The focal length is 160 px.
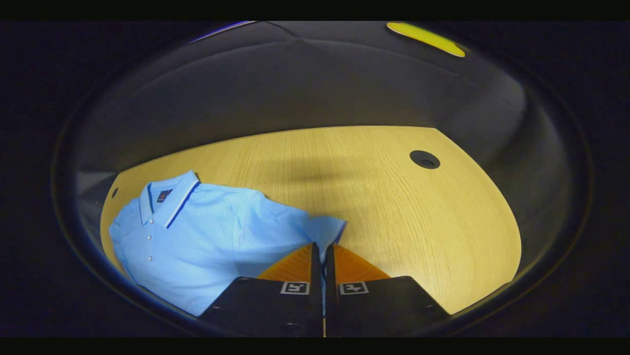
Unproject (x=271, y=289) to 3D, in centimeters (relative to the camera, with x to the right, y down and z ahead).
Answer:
(-2.4, 6.6, 5.8)

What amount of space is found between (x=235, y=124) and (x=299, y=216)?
10.93 inches

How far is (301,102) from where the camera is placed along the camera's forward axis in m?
0.280

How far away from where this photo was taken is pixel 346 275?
0.079 metres

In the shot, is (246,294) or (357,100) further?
(357,100)

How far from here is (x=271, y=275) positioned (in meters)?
0.079

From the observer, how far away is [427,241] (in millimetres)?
134

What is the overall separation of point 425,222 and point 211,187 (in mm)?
316

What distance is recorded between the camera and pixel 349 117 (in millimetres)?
323

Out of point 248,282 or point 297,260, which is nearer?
point 248,282

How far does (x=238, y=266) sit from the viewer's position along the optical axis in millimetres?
127

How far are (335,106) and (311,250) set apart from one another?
302mm

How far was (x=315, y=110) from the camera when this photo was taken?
0.300m

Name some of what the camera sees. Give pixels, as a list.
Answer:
- table [403,207]

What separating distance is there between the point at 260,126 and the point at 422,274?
0.408 meters

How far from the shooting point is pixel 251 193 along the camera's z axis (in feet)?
0.652

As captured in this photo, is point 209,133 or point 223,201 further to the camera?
point 209,133

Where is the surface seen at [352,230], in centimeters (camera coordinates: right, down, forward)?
(4.2, 6.6, 16.1)
